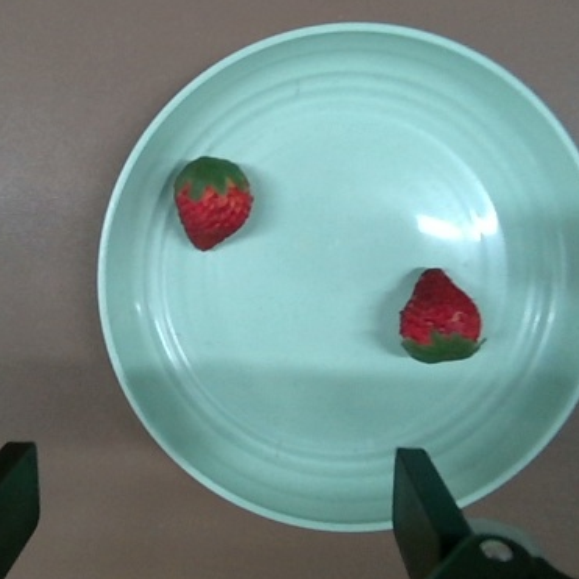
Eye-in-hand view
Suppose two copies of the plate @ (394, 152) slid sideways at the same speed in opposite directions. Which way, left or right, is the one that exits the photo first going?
right

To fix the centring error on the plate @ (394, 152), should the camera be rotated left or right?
right

